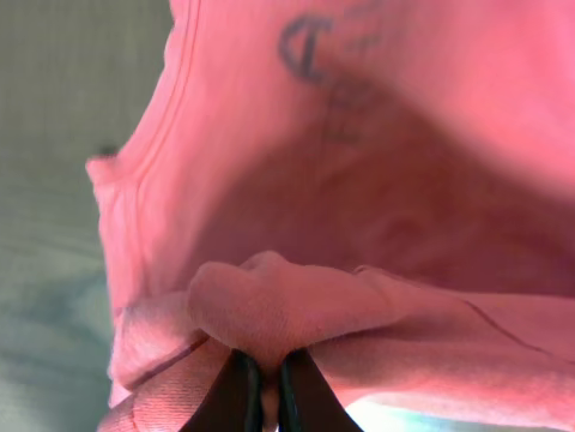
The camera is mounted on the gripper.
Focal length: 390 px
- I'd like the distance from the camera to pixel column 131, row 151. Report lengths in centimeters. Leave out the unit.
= 23.6
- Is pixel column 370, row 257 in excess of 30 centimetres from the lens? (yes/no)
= no
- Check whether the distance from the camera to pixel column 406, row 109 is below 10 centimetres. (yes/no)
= no
